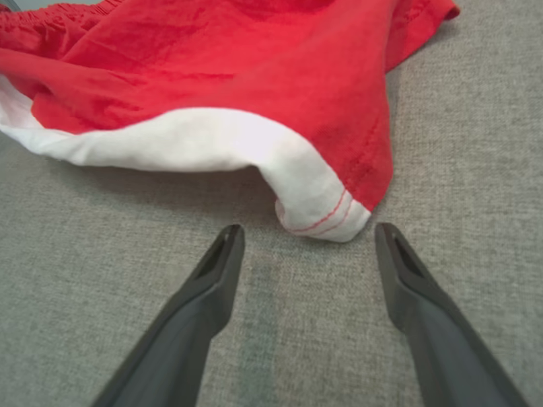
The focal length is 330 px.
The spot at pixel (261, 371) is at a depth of 9.6 cm.
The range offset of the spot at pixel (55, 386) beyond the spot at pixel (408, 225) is 2.5 cm.
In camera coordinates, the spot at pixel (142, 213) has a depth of 14.8 cm.
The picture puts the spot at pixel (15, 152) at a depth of 23.1 cm.
